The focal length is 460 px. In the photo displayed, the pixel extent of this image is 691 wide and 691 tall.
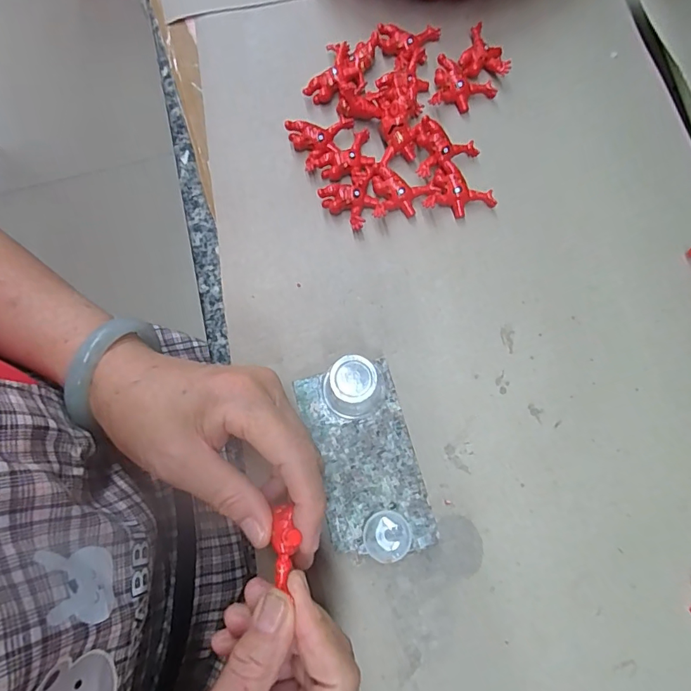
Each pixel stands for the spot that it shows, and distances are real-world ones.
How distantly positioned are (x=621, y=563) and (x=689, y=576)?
0.126 feet

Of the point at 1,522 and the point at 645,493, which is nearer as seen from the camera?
the point at 1,522

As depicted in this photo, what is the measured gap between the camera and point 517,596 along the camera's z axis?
0.27 meters

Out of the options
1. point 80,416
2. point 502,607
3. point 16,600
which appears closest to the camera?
point 16,600

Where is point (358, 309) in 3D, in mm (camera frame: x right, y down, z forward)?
(9, -24, 305)

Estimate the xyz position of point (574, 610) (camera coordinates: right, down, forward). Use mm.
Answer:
(133, 154, 265)

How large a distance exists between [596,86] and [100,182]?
1.24 metres

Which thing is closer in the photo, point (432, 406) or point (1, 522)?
point (1, 522)

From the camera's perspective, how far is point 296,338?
0.30m

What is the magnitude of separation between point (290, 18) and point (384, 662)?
46.7cm

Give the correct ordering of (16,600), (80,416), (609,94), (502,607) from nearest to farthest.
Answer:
(16,600) < (80,416) < (502,607) < (609,94)

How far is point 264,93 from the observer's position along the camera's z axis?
35.6 centimetres

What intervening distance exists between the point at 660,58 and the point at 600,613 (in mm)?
402

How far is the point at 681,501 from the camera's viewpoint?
27.7 centimetres

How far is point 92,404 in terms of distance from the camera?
0.755ft

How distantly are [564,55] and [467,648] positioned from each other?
1.407 ft

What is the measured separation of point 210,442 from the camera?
0.21 meters

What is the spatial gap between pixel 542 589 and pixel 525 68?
0.37 m

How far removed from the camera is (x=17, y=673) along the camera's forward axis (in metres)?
0.16

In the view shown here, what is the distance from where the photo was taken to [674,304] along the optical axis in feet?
1.01

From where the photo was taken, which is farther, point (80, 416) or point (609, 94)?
point (609, 94)

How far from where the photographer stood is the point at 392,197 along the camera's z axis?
317 mm

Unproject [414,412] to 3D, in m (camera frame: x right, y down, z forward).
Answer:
(0.045, 0.043, 0.294)
